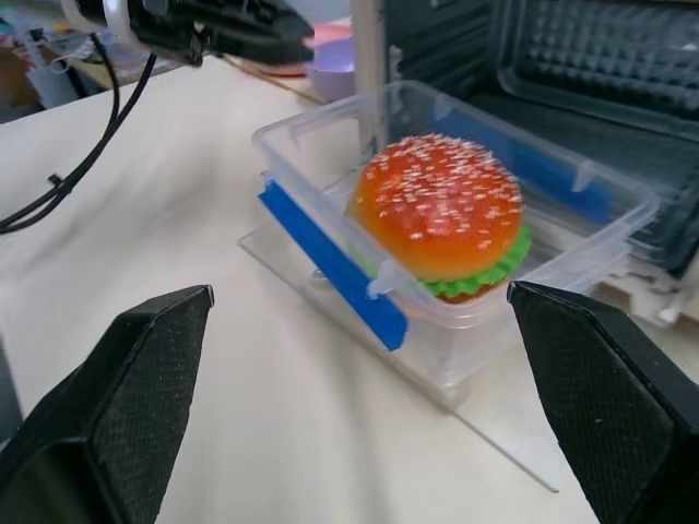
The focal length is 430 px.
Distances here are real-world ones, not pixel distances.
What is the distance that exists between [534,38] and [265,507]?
42.9cm

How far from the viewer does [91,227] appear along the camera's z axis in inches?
15.44

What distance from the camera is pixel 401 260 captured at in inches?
8.07

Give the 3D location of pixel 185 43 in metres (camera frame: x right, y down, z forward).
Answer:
(-0.088, -0.122, 0.241)

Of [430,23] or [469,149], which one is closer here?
[469,149]

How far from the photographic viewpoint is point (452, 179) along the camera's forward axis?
8.54 inches

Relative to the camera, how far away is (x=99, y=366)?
64 millimetres

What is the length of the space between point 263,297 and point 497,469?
0.180 meters

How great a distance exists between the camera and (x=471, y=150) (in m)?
0.236

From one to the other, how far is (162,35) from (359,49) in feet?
0.447

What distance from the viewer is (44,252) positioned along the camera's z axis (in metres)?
0.371

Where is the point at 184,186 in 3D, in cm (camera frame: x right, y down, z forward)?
(-15.7, -7.4, 43.0)

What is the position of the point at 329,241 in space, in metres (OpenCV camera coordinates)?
(-0.007, -0.010, 0.235)

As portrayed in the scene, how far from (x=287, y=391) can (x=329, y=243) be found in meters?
0.089

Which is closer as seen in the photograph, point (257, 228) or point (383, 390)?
point (383, 390)

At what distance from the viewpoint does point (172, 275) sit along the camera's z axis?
1.093ft

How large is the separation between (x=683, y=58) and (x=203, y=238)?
0.408 meters

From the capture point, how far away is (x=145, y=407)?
0.223 feet

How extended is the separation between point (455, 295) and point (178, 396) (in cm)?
15.6

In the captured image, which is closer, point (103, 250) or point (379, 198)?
point (379, 198)

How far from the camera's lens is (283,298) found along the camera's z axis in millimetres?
301
